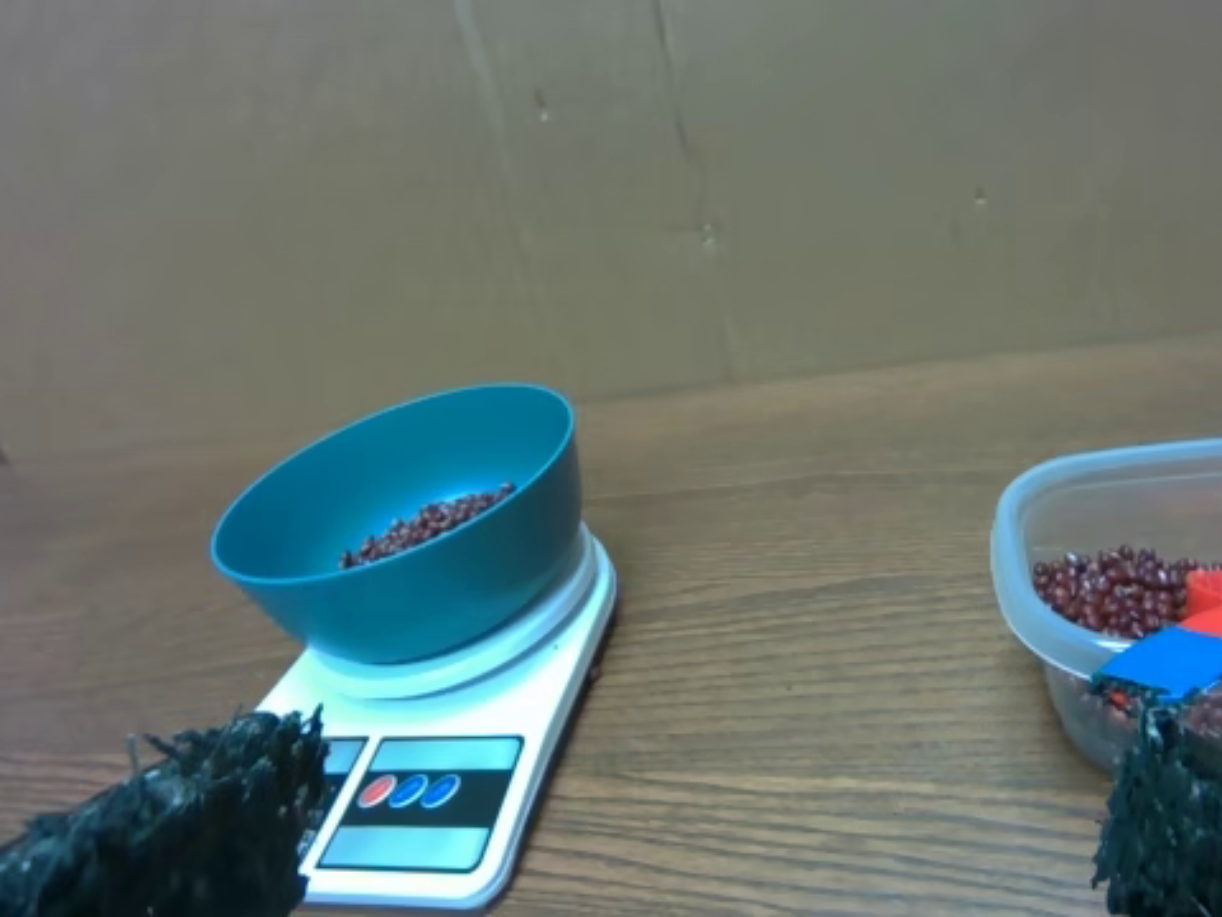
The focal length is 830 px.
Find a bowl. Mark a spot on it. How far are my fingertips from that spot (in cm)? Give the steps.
Where the fingertips would meet: at (721, 758), depth ≈ 9.5 cm
Bowl: at (393, 610), depth ≈ 32.4 cm
Ahead = object depth − fingertip depth = 32.4 − 9.5 = 22.9 cm
Right of the fingertips ≈ -13.0 cm
Down from the fingertips ≈ 2.6 cm
Straight-line distance = √(ahead² + right² + down²) = √(22.9² + (-13.0)² + 2.6²) = 26.5 cm
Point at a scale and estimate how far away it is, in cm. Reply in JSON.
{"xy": [444, 727], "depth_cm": 34.0}
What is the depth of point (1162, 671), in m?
0.199
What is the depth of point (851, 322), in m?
0.606
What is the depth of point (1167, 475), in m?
0.315
